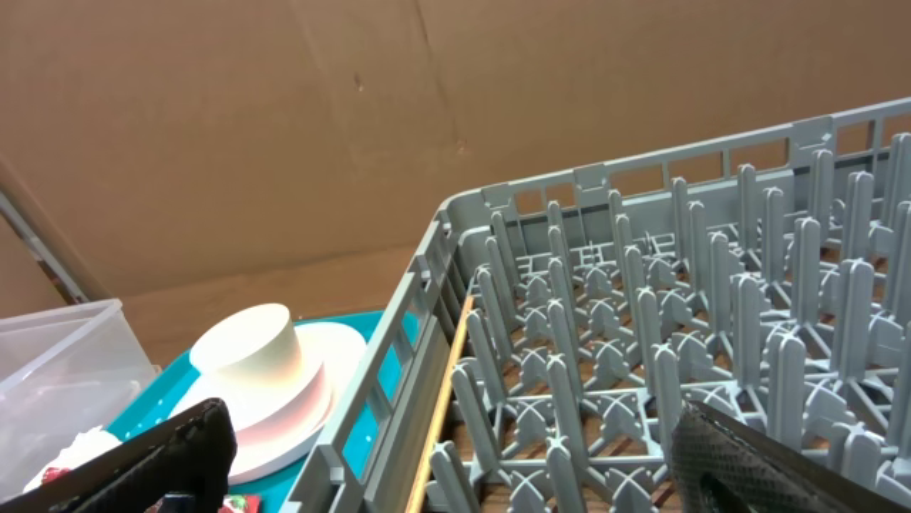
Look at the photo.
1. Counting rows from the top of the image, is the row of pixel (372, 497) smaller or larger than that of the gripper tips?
larger
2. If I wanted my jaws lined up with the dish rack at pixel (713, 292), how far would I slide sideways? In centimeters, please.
right by 18
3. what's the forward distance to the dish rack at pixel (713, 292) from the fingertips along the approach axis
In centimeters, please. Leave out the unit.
21
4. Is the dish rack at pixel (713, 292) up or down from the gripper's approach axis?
down
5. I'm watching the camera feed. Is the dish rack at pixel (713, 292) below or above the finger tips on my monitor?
above
